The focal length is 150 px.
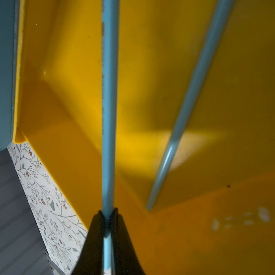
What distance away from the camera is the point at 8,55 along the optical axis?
6.3 centimetres

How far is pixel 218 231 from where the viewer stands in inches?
4.39

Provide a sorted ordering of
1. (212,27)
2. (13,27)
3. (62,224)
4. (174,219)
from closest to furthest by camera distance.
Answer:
(13,27) < (212,27) < (174,219) < (62,224)

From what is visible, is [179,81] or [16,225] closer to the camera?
[179,81]

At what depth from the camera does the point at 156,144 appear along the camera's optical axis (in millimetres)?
130

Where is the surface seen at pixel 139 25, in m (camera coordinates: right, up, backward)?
(0.001, 0.070, -0.103)

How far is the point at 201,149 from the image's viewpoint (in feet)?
0.381

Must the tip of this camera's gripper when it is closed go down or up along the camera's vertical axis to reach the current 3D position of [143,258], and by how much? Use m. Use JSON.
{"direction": "down", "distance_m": 0.041}

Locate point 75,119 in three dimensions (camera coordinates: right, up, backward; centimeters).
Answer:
(-7.0, 1.9, -16.2)

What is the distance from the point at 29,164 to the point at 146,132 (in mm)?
318

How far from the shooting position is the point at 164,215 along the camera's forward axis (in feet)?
0.487

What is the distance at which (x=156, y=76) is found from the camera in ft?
0.361

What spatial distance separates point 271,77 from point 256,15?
0.028 meters

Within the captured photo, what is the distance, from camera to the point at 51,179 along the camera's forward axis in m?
0.275

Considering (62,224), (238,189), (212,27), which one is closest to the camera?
(212,27)

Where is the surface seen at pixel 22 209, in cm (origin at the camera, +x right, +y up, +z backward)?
(-37.4, -22.0, -44.3)

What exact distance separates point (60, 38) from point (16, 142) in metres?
0.099

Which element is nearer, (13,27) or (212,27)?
(13,27)

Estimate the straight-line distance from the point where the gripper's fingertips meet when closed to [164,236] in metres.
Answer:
0.062

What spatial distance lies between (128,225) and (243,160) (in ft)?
0.340

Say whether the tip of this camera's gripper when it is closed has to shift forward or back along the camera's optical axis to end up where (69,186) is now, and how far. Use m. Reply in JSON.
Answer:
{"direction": "forward", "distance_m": 0.030}

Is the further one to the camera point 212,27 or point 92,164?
point 92,164

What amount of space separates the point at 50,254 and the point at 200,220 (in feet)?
1.791

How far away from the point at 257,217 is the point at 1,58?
15.5 centimetres

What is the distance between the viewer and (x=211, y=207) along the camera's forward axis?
0.401ft

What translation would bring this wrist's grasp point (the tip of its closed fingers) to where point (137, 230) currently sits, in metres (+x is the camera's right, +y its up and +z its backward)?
(0.016, -0.033, -0.054)

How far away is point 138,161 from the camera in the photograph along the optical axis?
0.146 metres
